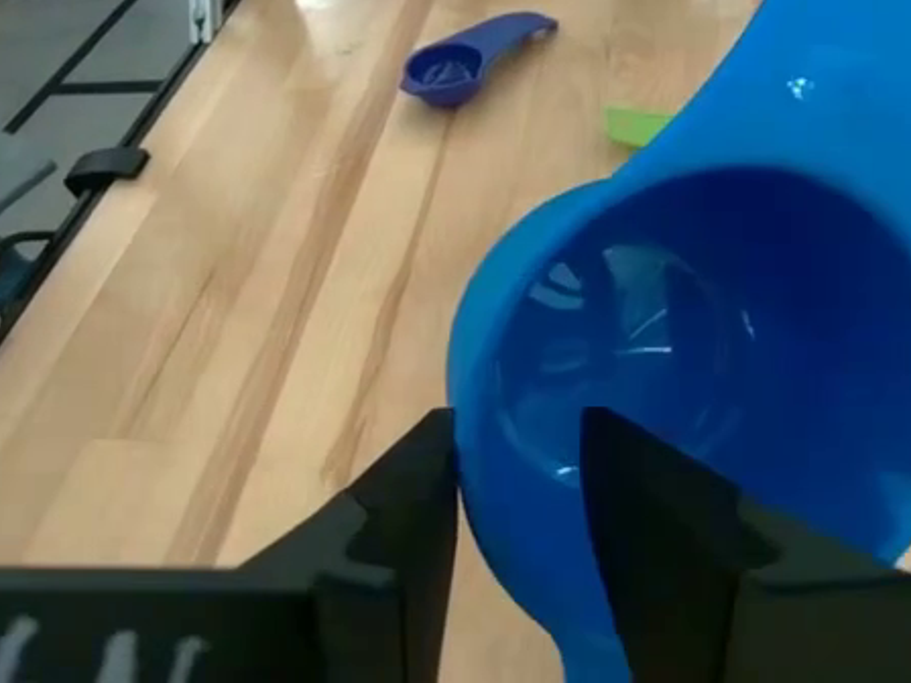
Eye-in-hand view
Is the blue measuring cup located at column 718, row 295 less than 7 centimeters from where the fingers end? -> yes
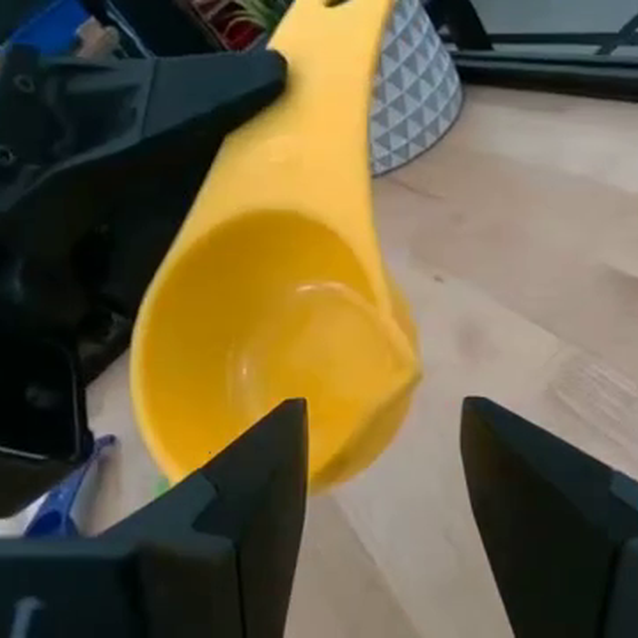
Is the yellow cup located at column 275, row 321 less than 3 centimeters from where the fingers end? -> no
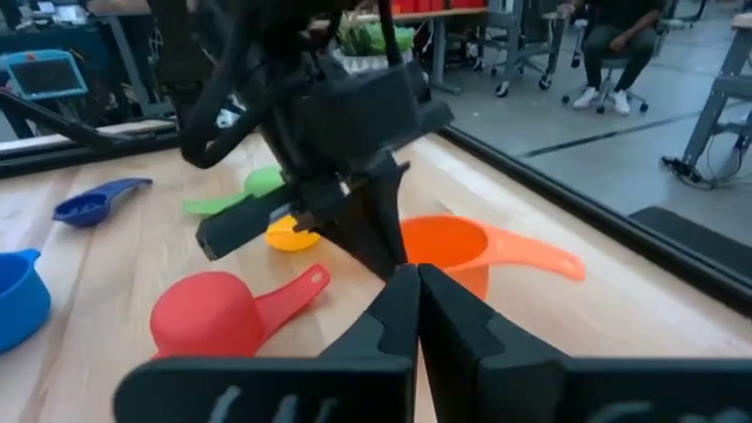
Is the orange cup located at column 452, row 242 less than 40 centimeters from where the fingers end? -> yes
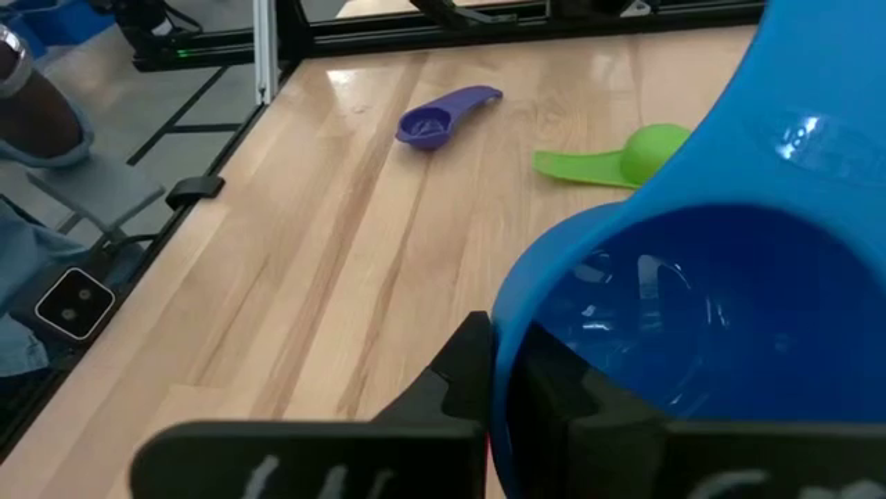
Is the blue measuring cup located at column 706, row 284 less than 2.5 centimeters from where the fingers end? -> no
